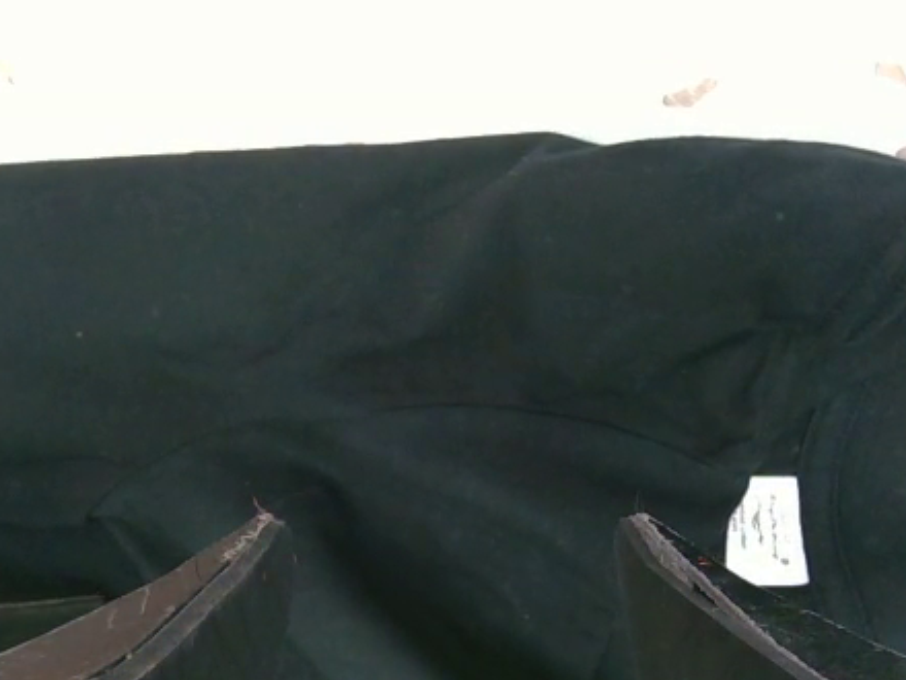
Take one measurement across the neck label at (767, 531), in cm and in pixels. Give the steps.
True span ≈ 1.9 cm
Endpoints: (727, 531), (799, 531)
Span in the image = 799 − 727 = 72 px
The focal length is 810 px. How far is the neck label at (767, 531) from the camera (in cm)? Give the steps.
Depth = focal length × true span / span in the image = 810 × 1.9 / 72 = 21.4 cm
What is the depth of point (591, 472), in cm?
23.0
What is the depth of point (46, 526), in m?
0.268
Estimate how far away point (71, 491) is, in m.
0.261
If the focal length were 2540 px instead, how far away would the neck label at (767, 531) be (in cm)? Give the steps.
Depth = focal length × true span / span in the image = 2540 × 1.9 / 72 = 67.0 cm
